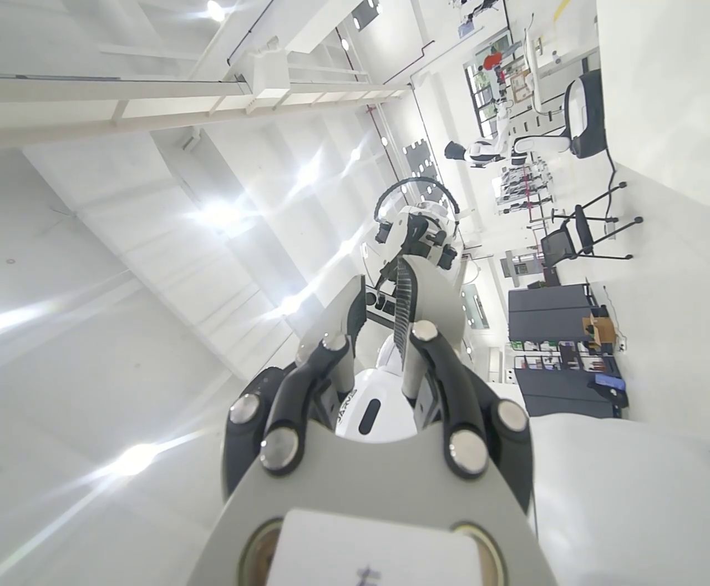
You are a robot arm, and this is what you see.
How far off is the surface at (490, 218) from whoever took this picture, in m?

7.033 meters

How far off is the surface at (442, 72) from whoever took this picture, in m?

6.992 meters

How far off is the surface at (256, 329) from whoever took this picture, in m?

5.939 meters

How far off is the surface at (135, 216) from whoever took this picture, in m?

4.669 meters

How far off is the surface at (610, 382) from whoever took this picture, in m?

3.669 meters

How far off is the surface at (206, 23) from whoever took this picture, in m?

5.363 meters

